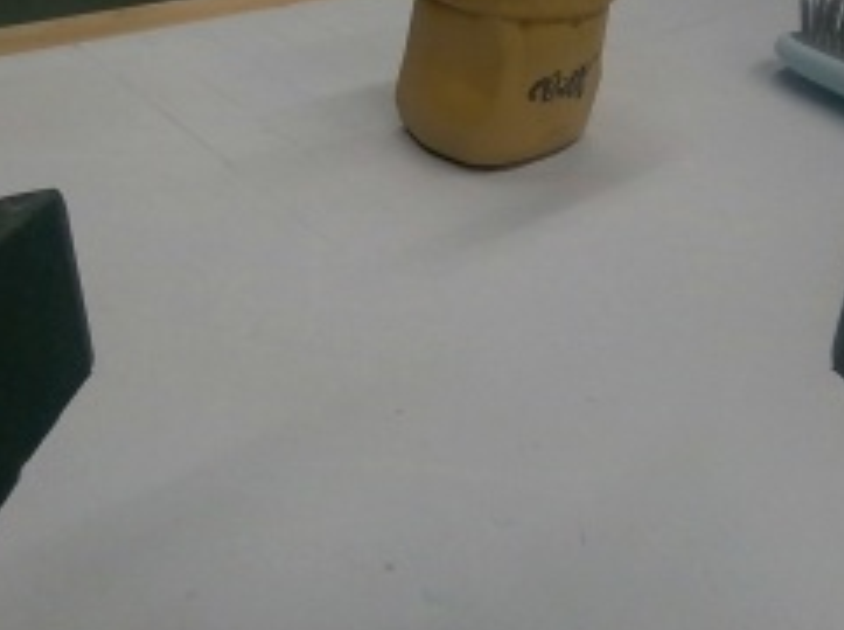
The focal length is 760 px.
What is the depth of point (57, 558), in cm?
15.4
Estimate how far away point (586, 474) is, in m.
0.181
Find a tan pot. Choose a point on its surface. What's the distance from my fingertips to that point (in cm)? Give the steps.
Where the fingertips would meet: at (458, 234), depth ≈ 10.8 cm
Tan pot: at (506, 54), depth ≈ 27.2 cm
Forward = object depth − fingertip depth = 27.2 − 10.8 = 16.4 cm
Right of the fingertips ≈ 2.4 cm
Down from the fingertips ≈ -7.2 cm
Straight-line distance = √(forward² + right² + down²) = √(16.4² + 2.4² + (-7.2)²) = 18.1 cm
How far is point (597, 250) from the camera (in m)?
0.259
